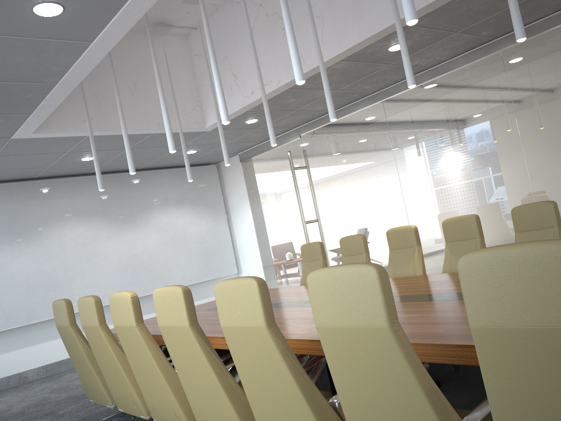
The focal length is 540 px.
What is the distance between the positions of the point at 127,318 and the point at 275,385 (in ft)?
5.38

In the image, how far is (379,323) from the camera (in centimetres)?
212

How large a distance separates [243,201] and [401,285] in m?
7.00

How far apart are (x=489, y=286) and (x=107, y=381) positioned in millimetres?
4164

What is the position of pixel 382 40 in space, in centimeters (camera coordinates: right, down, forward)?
(115, -191, 604)

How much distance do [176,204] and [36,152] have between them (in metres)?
3.78

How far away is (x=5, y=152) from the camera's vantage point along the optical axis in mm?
7489

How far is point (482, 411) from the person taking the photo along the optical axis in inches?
88.5

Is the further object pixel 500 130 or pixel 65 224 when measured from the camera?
pixel 65 224

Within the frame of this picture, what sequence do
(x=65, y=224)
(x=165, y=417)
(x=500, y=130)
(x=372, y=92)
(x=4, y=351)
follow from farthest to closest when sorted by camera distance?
(x=65, y=224) → (x=4, y=351) → (x=372, y=92) → (x=500, y=130) → (x=165, y=417)

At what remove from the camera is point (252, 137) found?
10049 millimetres

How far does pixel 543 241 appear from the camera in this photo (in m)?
1.61

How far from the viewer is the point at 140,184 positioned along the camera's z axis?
10.9 metres

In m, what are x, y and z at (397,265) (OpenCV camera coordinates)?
(1.38, 0.65, 6.33)

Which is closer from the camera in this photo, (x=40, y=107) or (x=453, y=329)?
(x=453, y=329)

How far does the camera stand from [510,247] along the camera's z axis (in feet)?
5.50

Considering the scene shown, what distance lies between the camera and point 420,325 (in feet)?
10.4

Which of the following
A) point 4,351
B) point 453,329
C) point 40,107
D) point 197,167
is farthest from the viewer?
point 197,167

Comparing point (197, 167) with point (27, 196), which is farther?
point (197, 167)

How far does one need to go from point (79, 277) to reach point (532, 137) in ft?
25.6

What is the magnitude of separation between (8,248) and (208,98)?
4341 millimetres

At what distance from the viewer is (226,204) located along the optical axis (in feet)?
40.1

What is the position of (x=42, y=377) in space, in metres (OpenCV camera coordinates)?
(-4.16, 2.91, 9.34)
